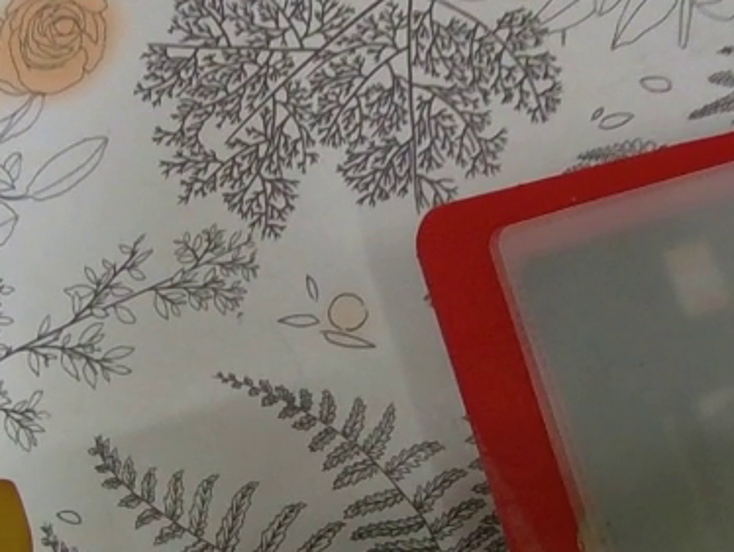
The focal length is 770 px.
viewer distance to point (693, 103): 138 millimeters
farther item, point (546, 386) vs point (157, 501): point (157, 501)
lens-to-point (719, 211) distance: 127 millimeters
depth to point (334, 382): 146 millimeters
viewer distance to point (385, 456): 143 millimeters
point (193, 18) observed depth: 160 millimeters
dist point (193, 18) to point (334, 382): 81 millimeters
